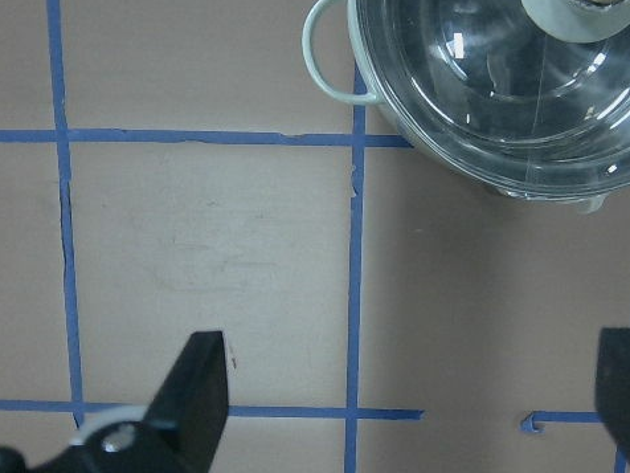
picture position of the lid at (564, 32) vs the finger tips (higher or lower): Higher.
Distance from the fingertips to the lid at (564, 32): 22 cm.
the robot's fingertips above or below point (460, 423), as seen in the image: Above.
